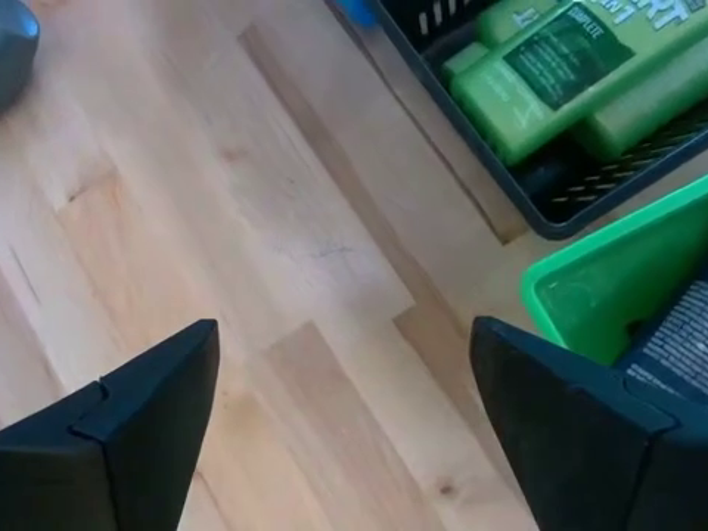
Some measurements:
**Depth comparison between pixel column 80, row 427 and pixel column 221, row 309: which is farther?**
pixel column 221, row 309

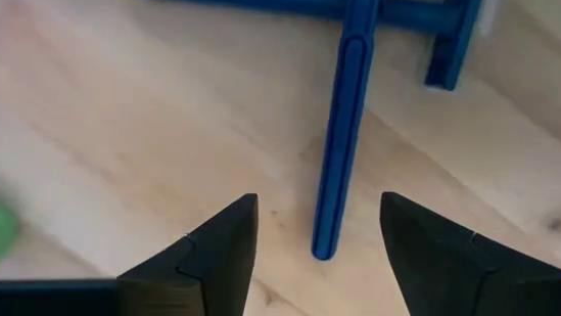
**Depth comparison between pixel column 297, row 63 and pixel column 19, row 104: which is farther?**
pixel column 19, row 104

